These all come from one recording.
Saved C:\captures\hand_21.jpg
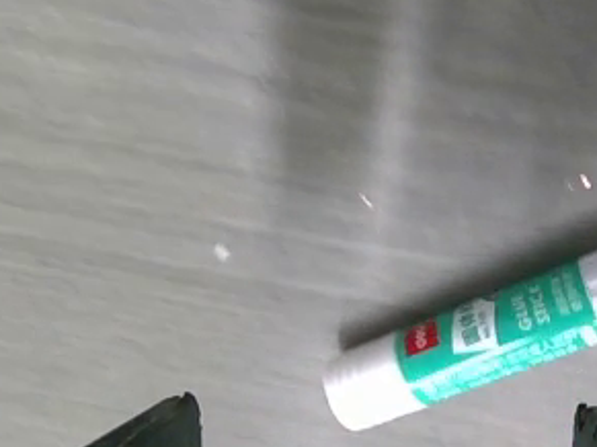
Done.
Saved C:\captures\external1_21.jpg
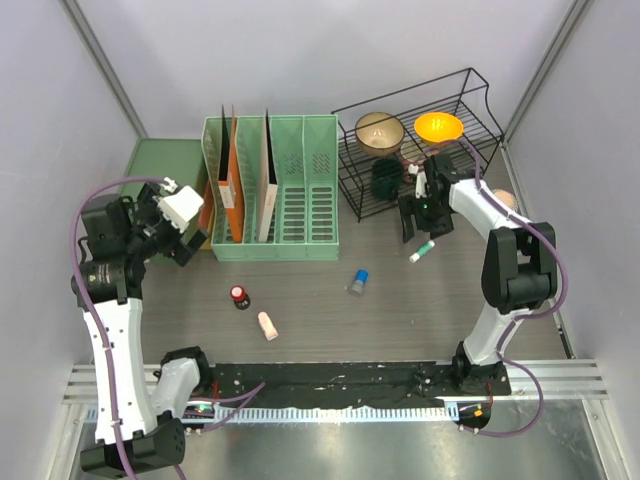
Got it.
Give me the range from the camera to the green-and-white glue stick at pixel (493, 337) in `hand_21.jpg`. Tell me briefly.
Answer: Close to 17.9 cm.
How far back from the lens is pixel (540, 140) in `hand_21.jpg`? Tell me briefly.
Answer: Approximately 17.1 cm.
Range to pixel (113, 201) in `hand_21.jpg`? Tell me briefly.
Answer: Around 20.3 cm.
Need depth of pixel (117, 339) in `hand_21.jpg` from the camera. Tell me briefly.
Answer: Estimated at 22.4 cm.
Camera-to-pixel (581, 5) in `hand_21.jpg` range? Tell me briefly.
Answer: Approximately 15.7 cm.
